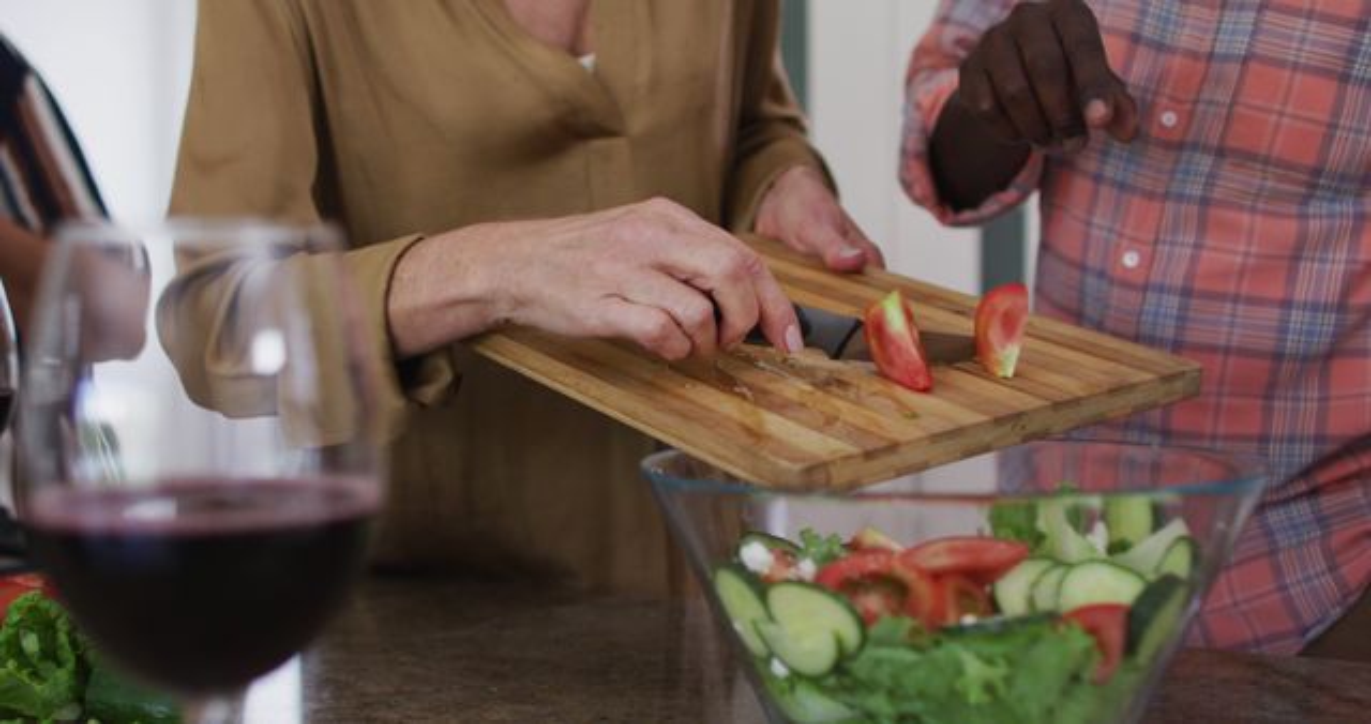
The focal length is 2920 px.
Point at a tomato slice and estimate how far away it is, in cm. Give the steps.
Pixel: (967, 557)
Endpoints: (900, 557), (1027, 555)
Size in the image = √((1027 - 900)² + (557 - 555)²) = 127 px
Real size ≈ 5.6 cm
Distance = focal length · real size / size in the image = 2920 · 5.6 / 127 = 128.8 cm
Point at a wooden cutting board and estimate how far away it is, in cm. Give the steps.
Pixel: (847, 399)
Endpoints: (487, 354), (1194, 386)
Size in the image = √((1194 - 487)² + (386 - 354)²) = 708 px
Real size ≈ 39.7 cm
Distance = focal length · real size / size in the image = 2920 · 39.7 / 708 = 163.7 cm
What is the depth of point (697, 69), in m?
1.945
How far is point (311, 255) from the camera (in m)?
1.086
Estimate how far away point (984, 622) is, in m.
1.282
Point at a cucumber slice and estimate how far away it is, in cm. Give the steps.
Pixel: (1097, 585)
Endpoints: (1059, 590), (1144, 581)
Size in the image = √((1144 - 1059)² + (590 - 581)²) = 85 px
Real size ≈ 3.8 cm
Distance = focal length · real size / size in the image = 2920 · 3.8 / 85 = 130.5 cm
